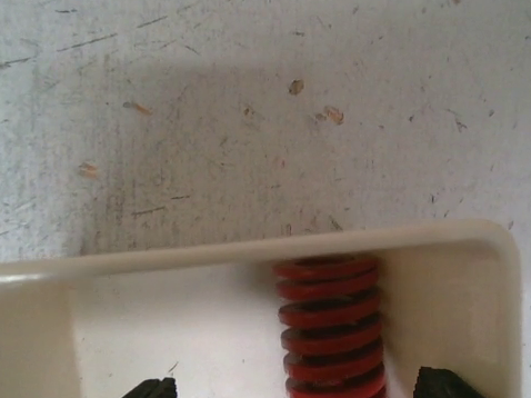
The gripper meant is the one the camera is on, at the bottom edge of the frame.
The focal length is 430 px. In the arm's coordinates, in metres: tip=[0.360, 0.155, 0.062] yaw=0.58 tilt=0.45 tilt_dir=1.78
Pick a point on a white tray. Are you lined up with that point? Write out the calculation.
White tray: at (159, 300)
Spot straight below the gripper: (275, 360)
Error right in the image ≈ -0.033 m
Error up in the image ≈ 0.015 m
Image right, in the arm's axes = (cos(yaw), sin(yaw)) = (cos(0.58), sin(0.58)) = (0.836, 0.548)
Image up, in the arm's axes = (-sin(yaw), cos(yaw)) = (-0.548, 0.836)
Move = error right · image right + error up · image up = -0.033 · (0.836, 0.548) + 0.015 · (-0.548, 0.836) = (-0.036, -0.006) m
Target = tip + move = (0.360, 0.155) + (-0.036, -0.006) = (0.324, 0.149) m
Distance to move = √((-0.036)² + (-0.006)²) = 0.036 m
Lined up (within 0.02 m)? 0.036 ≥ 0.02, so no
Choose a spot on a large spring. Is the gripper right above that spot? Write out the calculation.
Large spring: at (331, 341)
Spot straight below the gripper: (275, 360)
Error right in the image ≈ 0.013 m
Error up in the image ≈ 0.008 m
Image right, in the arm's axes = (cos(yaw), sin(yaw)) = (cos(0.58), sin(0.58)) = (0.836, 0.548)
Image up, in the arm's axes = (-sin(yaw), cos(yaw)) = (-0.548, 0.836)
Move = error right · image right + error up · image up = 0.013 · (0.836, 0.548) + 0.008 · (-0.548, 0.836) = (0.006, 0.014) m
Target = tip + move = (0.360, 0.155) + (0.006, 0.014) = (0.366, 0.169) m
Distance to move = √(0.006² + 0.014²) = 0.015 m
Lined up (within 0.02 m)? 0.015 < 0.02, so yes
